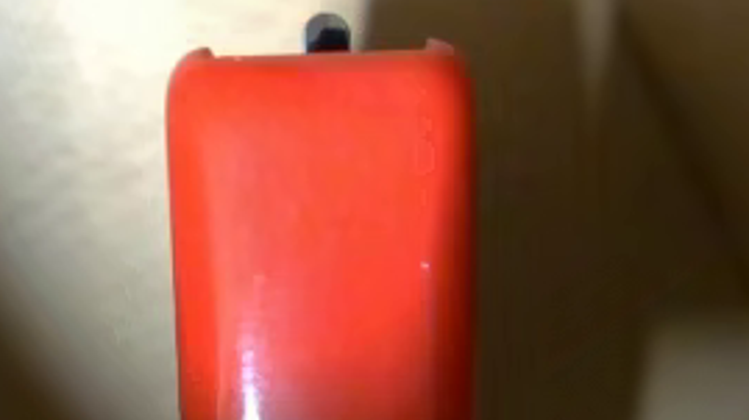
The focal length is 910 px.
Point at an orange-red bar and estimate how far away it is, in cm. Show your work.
Position in the image: (318, 140)
Endpoints: (183, 386), (472, 382)
Apparent size = sqrt((472 - 183)^2 + (386 - 382)^2) = 289 px
Physical size: about 2.0 cm
Depth = focal length * physical size / apparent size = 910 * 2.0 / 289 = 6.3 cm
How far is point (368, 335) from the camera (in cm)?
6.1
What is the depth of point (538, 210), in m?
0.12
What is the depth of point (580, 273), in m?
0.12
